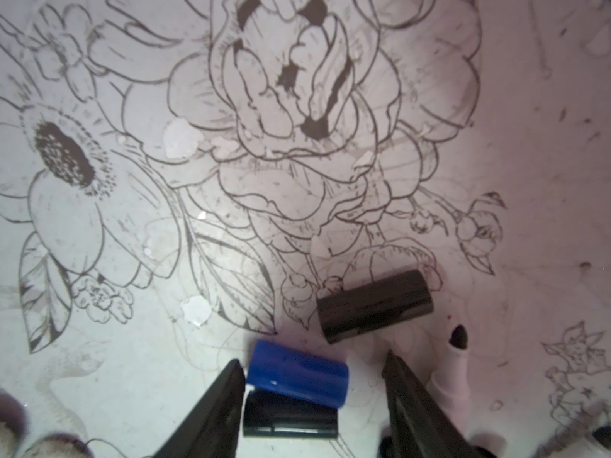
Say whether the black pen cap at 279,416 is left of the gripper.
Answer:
yes
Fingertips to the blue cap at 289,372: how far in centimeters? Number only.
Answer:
1.2
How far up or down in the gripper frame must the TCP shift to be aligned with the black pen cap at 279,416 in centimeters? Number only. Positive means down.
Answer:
0.9
